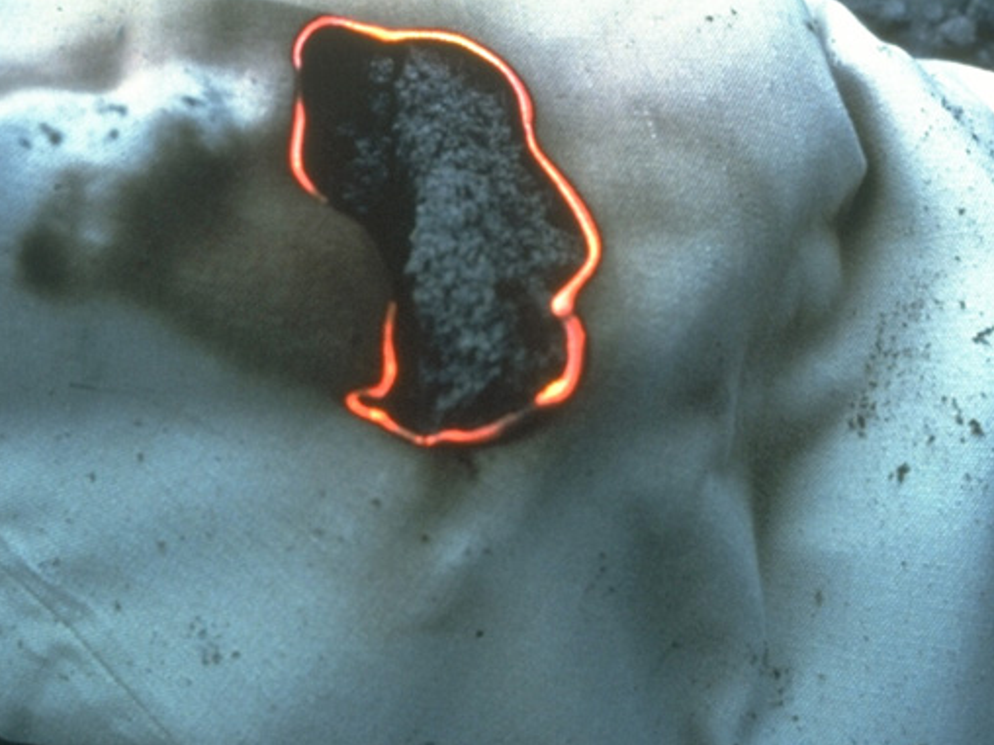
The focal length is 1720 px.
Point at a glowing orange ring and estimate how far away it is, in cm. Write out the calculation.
Location: (562, 296)
Endpoints: (394, 32), (509, 427)
Span in the image = √((509 - 394)² + (427 - 32)²) = 411 px
Real span ≈ 9.2 cm
Depth = focal length × real span / span in the image = 1720 × 9.2 / 411 = 38.5 cm
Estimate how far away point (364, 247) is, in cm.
39.1
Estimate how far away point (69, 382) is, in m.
0.39
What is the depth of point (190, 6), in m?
0.41
